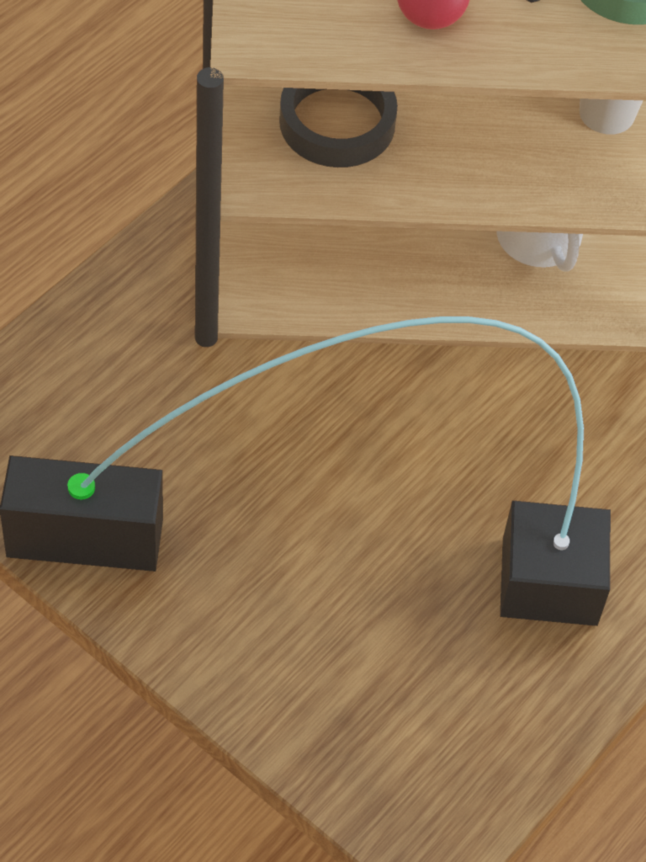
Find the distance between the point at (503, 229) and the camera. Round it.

1.8 m

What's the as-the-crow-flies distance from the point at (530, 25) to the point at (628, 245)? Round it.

0.4 m

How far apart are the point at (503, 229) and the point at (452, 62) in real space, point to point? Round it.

0.2 m

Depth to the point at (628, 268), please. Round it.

1.9 m

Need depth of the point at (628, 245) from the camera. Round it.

2.0 m

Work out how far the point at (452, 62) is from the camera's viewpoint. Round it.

1.6 m

